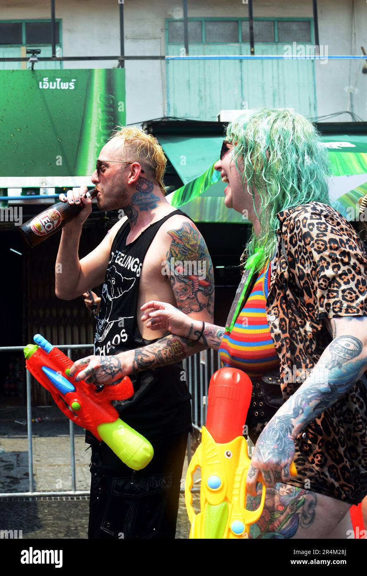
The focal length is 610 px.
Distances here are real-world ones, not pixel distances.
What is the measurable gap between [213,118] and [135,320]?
29.4 feet

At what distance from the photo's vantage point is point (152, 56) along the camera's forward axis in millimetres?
11234

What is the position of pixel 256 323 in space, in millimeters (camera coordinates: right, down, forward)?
(237, 114, 1982)

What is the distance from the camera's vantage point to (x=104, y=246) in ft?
10.4

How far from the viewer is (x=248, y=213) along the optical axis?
2256mm

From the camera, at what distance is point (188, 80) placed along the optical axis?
35.8ft

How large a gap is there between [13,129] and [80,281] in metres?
6.75

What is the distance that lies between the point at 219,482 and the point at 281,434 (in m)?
0.25

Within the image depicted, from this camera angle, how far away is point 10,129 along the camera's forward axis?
9.12 meters

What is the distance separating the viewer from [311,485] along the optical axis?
5.95 ft

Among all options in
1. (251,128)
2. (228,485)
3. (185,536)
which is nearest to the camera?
(228,485)

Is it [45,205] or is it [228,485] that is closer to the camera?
[228,485]

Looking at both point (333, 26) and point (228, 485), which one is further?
point (333, 26)

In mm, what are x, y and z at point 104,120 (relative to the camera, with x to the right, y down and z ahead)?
(-1208, -2538, 9273)

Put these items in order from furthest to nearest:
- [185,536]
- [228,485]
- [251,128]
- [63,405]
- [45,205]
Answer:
[45,205] > [185,536] > [63,405] > [251,128] > [228,485]

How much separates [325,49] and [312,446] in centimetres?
1149

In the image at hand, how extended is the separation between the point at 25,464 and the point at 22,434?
1.72m

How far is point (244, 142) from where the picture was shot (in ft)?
7.02

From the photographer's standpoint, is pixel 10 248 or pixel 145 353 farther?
pixel 10 248

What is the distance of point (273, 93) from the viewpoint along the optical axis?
11.2 meters

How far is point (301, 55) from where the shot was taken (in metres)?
11.9

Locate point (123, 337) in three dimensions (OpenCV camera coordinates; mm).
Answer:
(-269, 218, 2713)

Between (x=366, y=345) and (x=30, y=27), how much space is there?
11.7m
